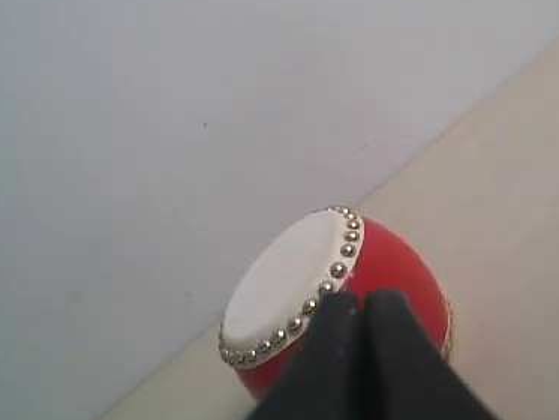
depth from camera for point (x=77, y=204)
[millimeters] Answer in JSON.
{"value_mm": 729}
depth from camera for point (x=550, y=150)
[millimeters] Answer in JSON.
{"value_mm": 525}
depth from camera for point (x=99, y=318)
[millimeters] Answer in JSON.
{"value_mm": 802}
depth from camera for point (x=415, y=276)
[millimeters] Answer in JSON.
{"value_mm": 449}
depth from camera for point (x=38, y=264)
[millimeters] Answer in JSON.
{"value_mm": 766}
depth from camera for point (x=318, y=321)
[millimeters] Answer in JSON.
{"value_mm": 106}
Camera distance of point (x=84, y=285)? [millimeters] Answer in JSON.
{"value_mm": 779}
